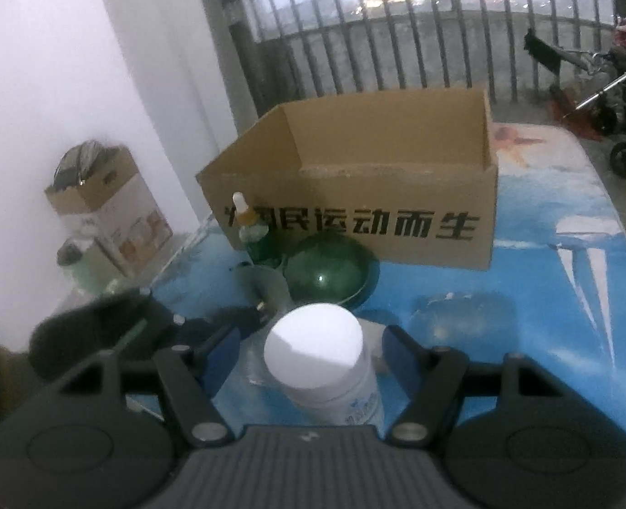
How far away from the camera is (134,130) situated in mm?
1199

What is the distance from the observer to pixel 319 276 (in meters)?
0.317

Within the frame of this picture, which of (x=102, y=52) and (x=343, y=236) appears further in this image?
(x=102, y=52)

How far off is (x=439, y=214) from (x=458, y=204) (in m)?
0.021

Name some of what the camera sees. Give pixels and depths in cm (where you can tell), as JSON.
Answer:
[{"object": "green bowl", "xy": [327, 272], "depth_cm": 31.6}, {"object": "white plastic bottle", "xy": [320, 361]}, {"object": "small dropper bottle", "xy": [245, 218], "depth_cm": 35.9}, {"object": "open cardboard box", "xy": [373, 211], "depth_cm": 31.6}, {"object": "blue table", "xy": [577, 293], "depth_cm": 26.8}, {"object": "smaller box", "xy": [99, 202], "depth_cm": 123.8}]

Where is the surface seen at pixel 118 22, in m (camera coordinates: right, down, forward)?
(-0.714, -0.861, 0.888)

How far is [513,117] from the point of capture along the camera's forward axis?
1741 mm

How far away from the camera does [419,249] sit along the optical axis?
33.1 cm

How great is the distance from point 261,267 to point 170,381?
295mm

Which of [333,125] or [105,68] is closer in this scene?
[333,125]

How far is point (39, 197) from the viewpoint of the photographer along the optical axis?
1286 millimetres

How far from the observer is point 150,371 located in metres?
0.080

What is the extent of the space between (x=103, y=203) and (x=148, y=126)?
391mm

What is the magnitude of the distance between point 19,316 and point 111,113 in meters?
1.118

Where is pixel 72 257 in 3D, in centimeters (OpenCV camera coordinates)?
(-109.7, 0.8, 127.9)

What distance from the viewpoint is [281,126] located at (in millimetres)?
522

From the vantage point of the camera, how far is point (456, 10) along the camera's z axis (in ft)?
4.929

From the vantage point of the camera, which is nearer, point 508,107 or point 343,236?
point 343,236
